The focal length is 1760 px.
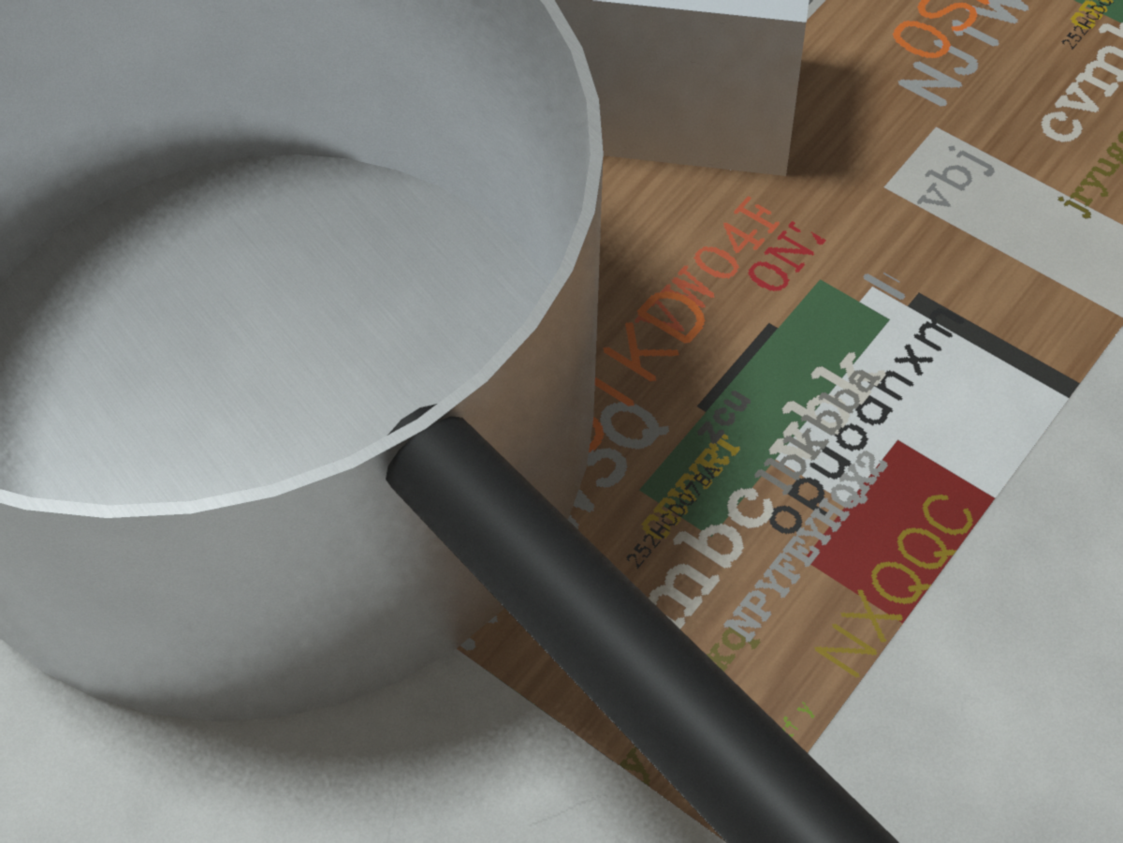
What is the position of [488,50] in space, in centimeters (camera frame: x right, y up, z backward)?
(-2.0, 10.2, -48.2)

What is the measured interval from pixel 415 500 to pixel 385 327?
161 mm

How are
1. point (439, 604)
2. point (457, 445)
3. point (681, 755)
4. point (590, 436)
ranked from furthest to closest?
point (590, 436), point (439, 604), point (457, 445), point (681, 755)

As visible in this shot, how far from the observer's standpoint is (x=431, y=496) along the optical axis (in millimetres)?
367

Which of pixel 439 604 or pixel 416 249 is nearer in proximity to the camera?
pixel 439 604

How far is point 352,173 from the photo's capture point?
55.7 cm

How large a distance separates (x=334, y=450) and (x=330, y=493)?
129mm

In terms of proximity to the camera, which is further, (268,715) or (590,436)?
(590,436)

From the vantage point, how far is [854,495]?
495 mm

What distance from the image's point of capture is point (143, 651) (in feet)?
1.399

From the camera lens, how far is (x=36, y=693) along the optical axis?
0.469m

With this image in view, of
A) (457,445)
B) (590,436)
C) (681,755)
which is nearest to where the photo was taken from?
(681,755)

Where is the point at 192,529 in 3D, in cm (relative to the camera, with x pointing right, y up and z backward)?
(-7.8, -2.3, -37.0)

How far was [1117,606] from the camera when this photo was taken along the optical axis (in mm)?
476

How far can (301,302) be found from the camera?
1.740 ft

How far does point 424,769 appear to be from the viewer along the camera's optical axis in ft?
1.493

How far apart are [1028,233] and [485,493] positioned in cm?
25.3

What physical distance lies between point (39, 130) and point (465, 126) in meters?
0.124

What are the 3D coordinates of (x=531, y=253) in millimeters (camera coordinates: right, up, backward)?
(-9, 51, -535)

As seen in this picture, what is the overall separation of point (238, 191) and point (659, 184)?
0.133 meters

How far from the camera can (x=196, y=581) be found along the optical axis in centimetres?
39.1

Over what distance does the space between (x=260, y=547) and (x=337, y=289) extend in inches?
6.44

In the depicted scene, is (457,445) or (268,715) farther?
(268,715)
